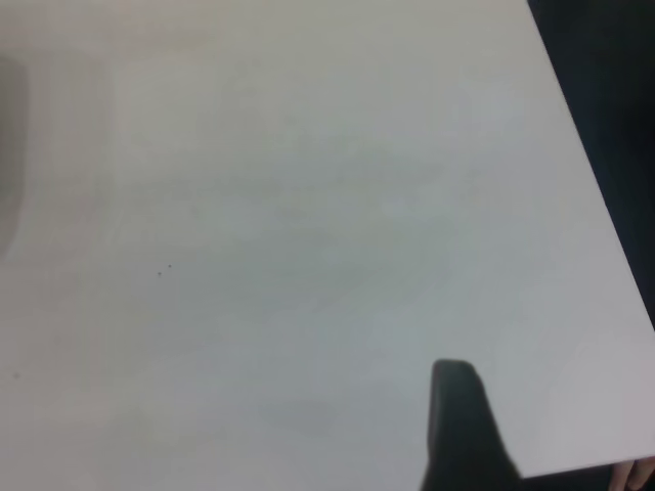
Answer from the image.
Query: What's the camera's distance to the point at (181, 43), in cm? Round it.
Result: roughly 55 cm
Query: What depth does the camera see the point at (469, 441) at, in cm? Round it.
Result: roughly 9 cm
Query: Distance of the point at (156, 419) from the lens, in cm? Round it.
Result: roughly 41 cm
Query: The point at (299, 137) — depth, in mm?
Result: roughly 511 mm
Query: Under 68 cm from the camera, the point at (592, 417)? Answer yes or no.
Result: yes
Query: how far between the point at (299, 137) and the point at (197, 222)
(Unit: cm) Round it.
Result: roughly 11 cm
